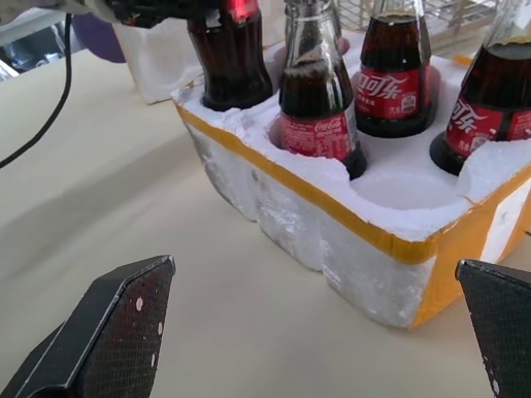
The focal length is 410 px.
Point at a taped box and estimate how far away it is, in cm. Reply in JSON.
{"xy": [388, 234], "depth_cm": 19.4}
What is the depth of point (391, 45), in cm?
26.4
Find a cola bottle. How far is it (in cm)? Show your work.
Pixel: (225, 36)
Endpoints: (199, 59), (261, 50)
Size in the image = √((261 - 199)² + (59 - 50)²) = 63 px
Physical size ≈ 4.7 cm
Distance = focal length × physical size / size in the image = 410 × 4.7 / 63 = 30.6 cm
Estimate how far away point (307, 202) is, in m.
0.246
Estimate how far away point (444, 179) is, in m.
0.259
